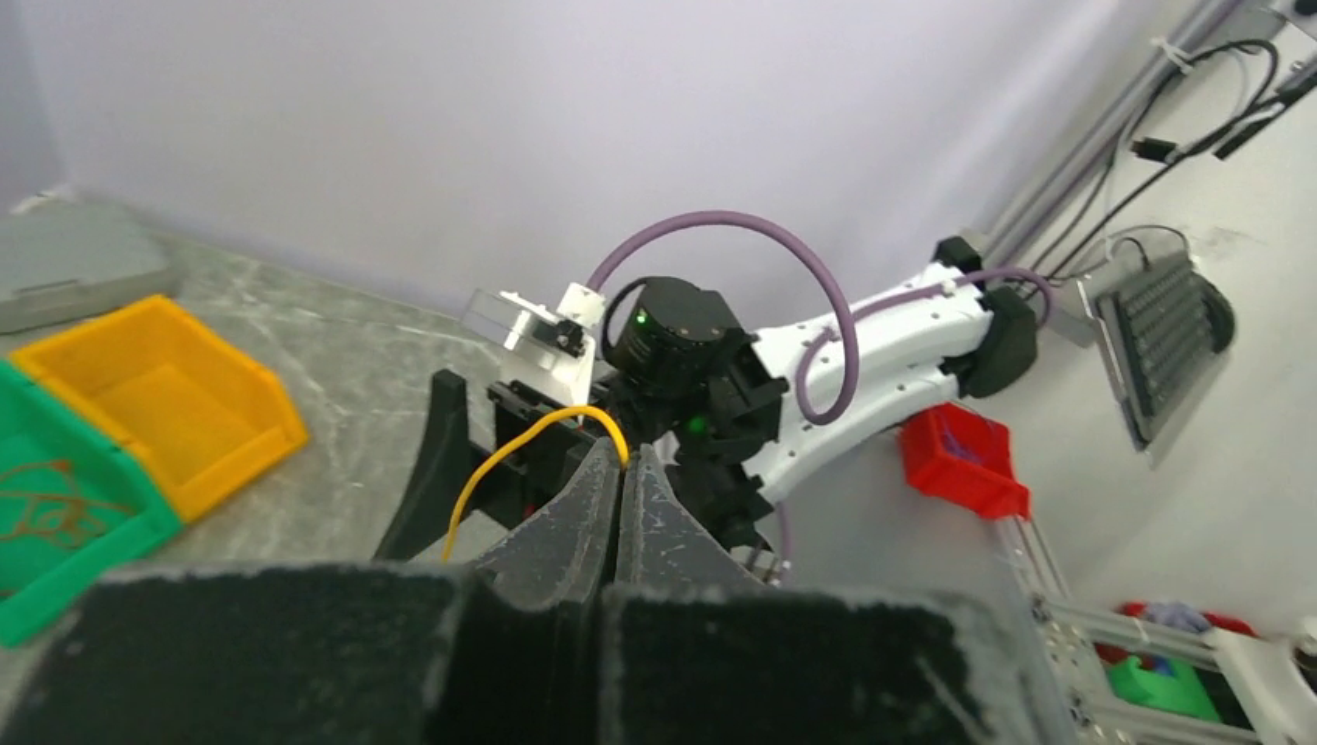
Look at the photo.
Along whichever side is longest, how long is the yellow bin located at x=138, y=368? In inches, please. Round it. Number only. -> 7
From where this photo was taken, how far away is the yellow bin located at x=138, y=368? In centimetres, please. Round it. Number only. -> 61
